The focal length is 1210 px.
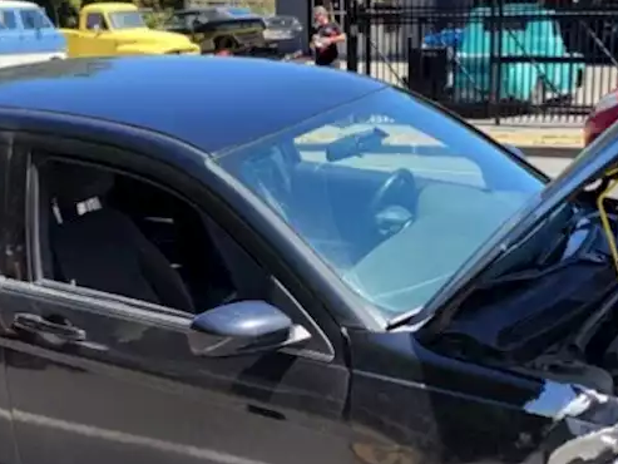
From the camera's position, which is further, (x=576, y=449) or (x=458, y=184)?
(x=458, y=184)

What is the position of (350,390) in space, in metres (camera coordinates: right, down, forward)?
(0.11, 0.41, 3.14)

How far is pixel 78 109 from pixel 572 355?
1.68 m

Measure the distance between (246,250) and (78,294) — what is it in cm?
58

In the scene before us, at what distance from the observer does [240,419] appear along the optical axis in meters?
3.30

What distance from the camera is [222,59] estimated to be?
15.1 feet

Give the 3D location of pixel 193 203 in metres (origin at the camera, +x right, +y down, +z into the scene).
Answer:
(-0.33, -0.08, 3.45)

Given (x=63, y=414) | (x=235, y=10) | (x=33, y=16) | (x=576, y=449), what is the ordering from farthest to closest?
(x=235, y=10), (x=33, y=16), (x=63, y=414), (x=576, y=449)

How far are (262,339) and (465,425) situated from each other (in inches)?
22.2

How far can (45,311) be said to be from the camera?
359cm

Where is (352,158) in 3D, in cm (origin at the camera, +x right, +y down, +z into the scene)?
(14, -24, 396)

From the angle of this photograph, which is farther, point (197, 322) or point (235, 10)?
point (235, 10)

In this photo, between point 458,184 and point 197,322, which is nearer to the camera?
point 197,322

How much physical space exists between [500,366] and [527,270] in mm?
578

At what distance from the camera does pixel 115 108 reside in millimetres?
3780

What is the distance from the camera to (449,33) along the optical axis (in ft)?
59.3

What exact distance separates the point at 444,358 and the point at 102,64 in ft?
6.74

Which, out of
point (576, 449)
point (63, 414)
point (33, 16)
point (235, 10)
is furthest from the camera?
point (235, 10)

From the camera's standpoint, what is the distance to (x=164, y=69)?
4.39 metres

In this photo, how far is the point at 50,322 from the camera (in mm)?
3569

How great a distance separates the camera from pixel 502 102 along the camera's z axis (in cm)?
1763

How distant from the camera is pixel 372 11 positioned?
18.2 metres

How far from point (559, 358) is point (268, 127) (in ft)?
3.93
